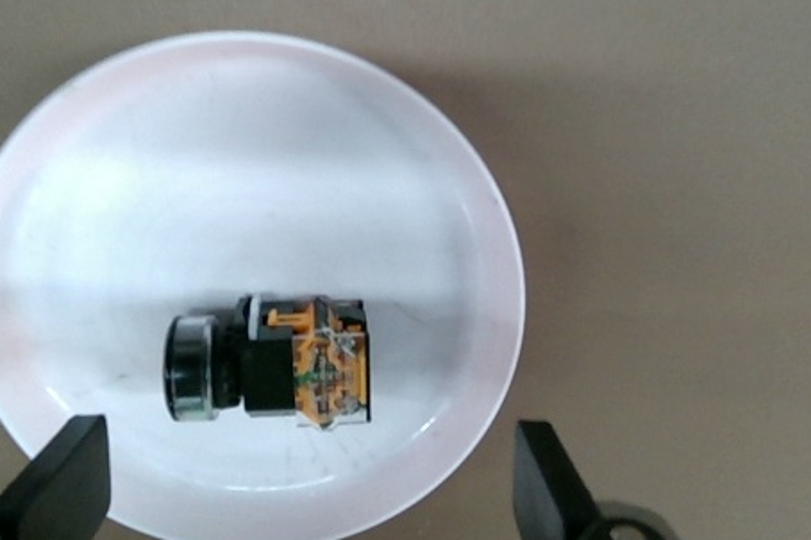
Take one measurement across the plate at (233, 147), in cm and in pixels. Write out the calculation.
True size ≈ 18.3 cm
Opposite edges: (21, 124), (466, 456)
Size in the image = √((466 - 21)² + (456 - 124)²) = 555 px
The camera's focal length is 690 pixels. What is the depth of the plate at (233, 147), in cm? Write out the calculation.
Distance from the camera = focal length · true size / size in the image = 690 · 18.3 / 555 = 22.8 cm
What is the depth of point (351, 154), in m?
0.233
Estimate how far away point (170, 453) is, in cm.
25.6
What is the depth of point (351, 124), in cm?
22.9
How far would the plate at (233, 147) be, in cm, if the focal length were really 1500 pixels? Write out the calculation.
Distance from the camera = focal length · true size / size in the image = 1500 · 18.3 / 555 = 49.5 cm
